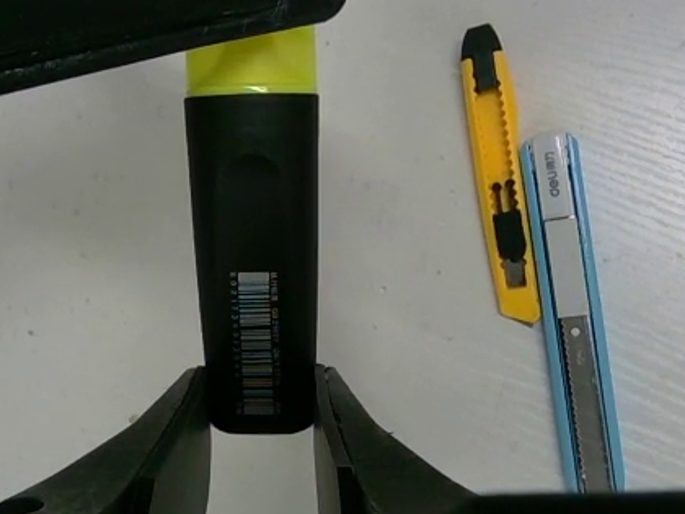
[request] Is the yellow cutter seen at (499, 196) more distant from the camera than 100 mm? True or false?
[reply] true
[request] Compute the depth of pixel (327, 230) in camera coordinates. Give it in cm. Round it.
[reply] approx. 25 cm
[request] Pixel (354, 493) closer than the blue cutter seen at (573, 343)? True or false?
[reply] true
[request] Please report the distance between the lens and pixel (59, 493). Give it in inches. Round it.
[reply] approx. 3 in
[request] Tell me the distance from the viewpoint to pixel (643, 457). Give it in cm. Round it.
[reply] approx. 21 cm
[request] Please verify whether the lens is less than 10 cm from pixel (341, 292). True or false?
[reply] false
